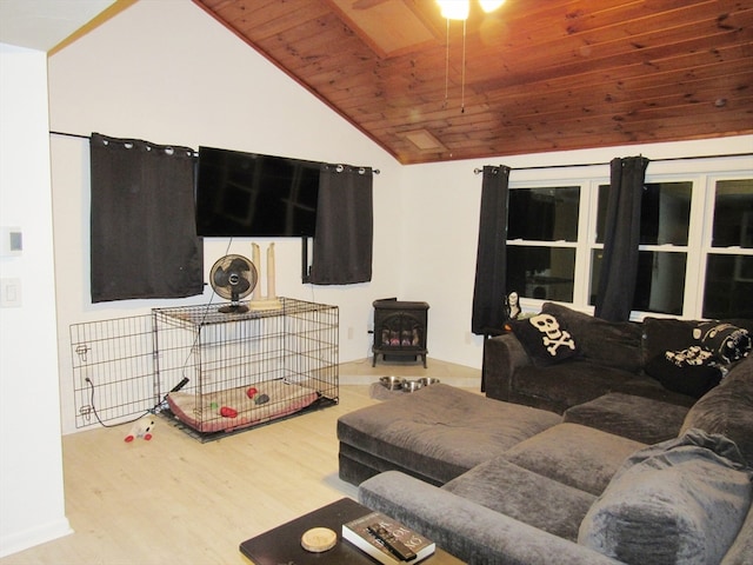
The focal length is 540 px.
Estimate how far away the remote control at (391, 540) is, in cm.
149.5
